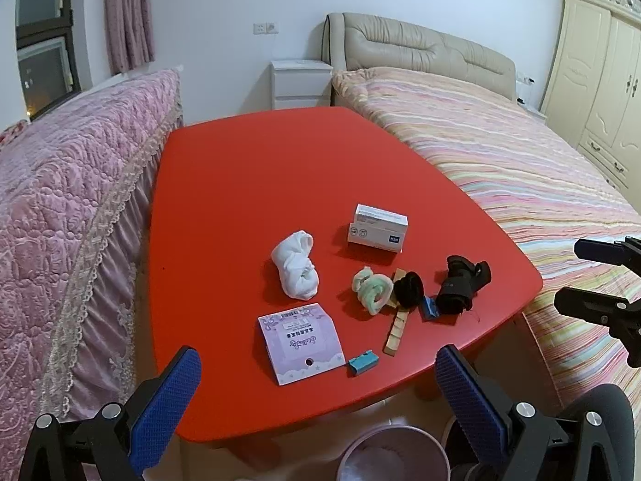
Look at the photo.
<question>To push the white sock ball toward the wooden strip, which side of the white sock ball does my hand go on, left or right, from the camera's view?
[a] right
[b] left</question>
<answer>b</answer>
<question>Seen by the camera, which item is not farther right, the white sock ball or the wooden strip?
[a] the white sock ball
[b] the wooden strip</question>
<answer>a</answer>
